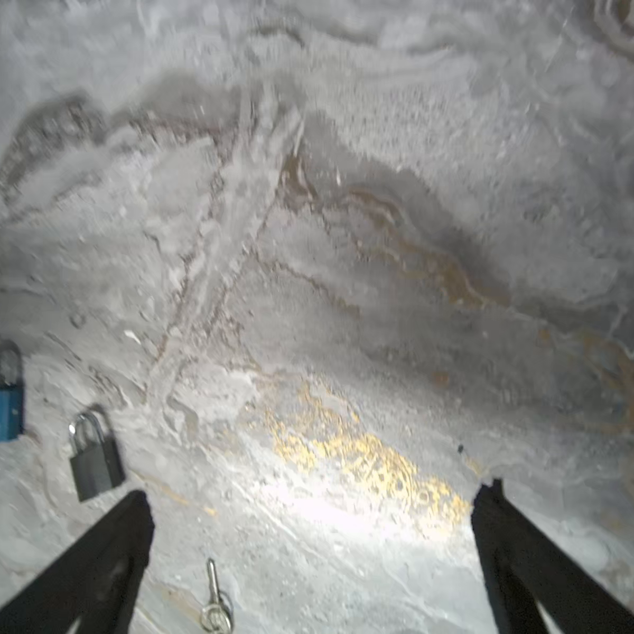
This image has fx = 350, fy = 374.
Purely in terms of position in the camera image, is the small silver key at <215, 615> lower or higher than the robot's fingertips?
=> Lower
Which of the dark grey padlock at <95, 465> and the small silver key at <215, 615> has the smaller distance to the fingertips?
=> The small silver key
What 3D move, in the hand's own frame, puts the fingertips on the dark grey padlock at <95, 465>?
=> Left 13.3 centimeters, then down 9.5 centimeters, then forward 9.6 centimeters
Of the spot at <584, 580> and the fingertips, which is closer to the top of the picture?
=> The fingertips
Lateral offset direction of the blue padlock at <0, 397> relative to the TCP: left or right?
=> Left
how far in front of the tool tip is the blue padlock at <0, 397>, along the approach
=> 14.0 centimeters
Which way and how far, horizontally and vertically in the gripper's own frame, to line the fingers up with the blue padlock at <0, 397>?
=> Left 22.1 centimeters, then down 8.0 centimeters
